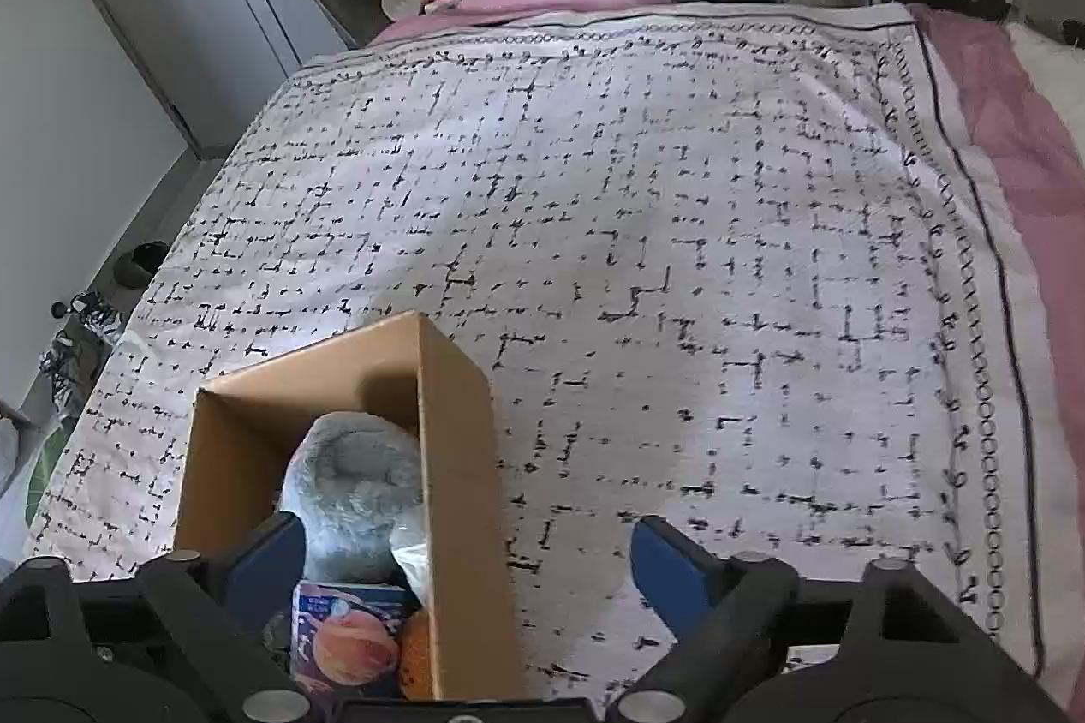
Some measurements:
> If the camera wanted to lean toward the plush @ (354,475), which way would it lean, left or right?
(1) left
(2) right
(1)
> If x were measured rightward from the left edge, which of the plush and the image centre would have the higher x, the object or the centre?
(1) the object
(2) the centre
(2)
